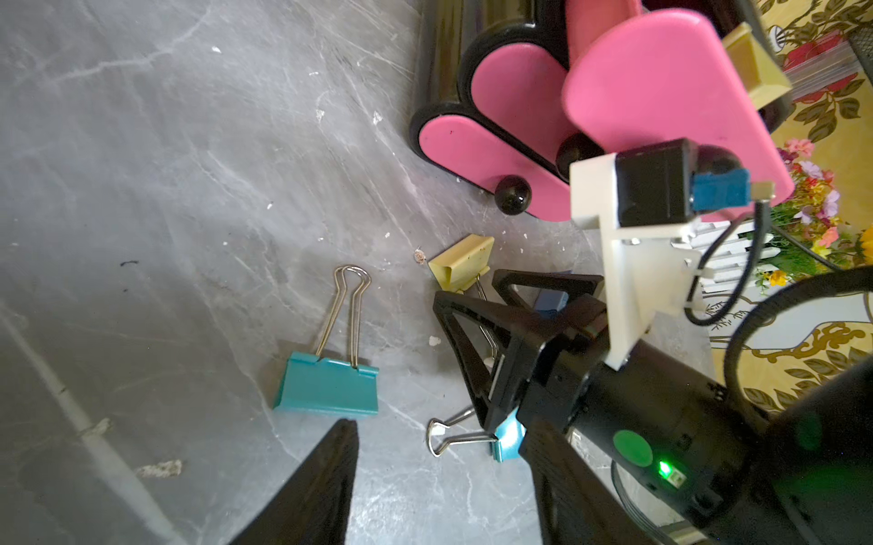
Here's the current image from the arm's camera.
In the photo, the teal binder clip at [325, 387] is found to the left of the gripper.
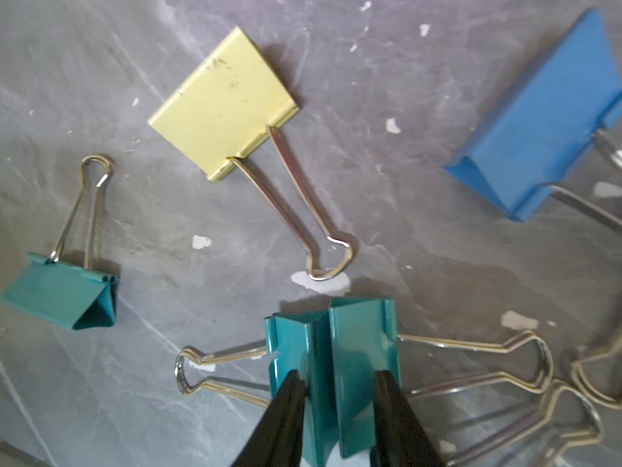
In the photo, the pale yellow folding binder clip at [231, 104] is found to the left of the gripper.
